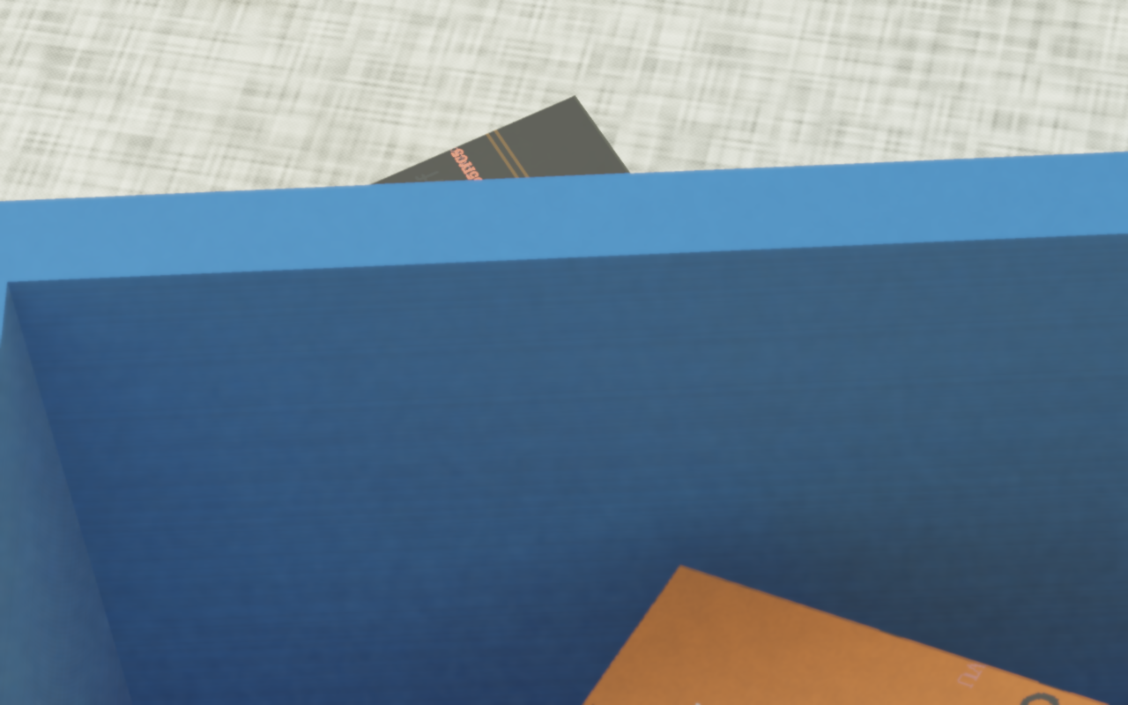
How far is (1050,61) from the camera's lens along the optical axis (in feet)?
2.134

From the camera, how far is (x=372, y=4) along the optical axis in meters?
0.668

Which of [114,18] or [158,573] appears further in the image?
[114,18]

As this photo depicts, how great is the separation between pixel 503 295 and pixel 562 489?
0.042 metres

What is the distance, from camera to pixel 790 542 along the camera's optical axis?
0.462 meters

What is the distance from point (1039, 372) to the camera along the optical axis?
43.2 cm

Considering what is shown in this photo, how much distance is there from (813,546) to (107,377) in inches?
3.87

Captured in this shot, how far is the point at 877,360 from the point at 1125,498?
46 millimetres

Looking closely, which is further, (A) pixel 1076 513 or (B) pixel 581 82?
(B) pixel 581 82

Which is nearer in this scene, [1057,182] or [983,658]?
[1057,182]

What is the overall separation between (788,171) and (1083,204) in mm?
35

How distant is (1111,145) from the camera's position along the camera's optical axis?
63.8cm

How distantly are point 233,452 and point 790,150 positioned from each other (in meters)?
0.220

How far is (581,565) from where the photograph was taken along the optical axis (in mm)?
466

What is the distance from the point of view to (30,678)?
0.419m

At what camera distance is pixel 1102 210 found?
41.2 centimetres

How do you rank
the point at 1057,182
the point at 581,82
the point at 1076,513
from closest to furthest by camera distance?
the point at 1057,182 < the point at 1076,513 < the point at 581,82

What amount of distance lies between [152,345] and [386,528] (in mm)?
49

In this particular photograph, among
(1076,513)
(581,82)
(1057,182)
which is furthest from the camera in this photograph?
(581,82)

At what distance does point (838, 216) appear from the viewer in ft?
1.358

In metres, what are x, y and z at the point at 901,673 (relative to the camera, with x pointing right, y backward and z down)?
(0.041, -0.423, 0.039)

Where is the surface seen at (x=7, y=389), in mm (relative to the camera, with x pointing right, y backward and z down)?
(-66, -412, 4)

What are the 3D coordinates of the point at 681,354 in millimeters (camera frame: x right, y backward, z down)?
(14, -428, 0)
